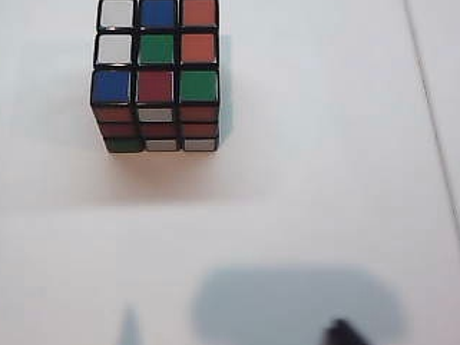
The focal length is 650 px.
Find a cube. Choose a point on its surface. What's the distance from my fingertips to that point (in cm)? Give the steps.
Where the fingertips would meet: at (86, 343), depth: about 9.6 cm
Cube: at (156, 99), depth: about 28.3 cm
Ahead = object depth - fingertip depth = 28.3 - 9.6 = 18.7 cm
Right of the fingertips: about 1.3 cm
Down from the fingertips: about -3.3 cm
Total distance = sqrt(ahead^2 + right^2 + down^2) = sqrt(18.7^2 + 1.3^2 + (-3.3)^2) = 19.0 cm
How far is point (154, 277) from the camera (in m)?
0.309
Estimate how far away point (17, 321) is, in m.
0.304
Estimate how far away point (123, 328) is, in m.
0.299
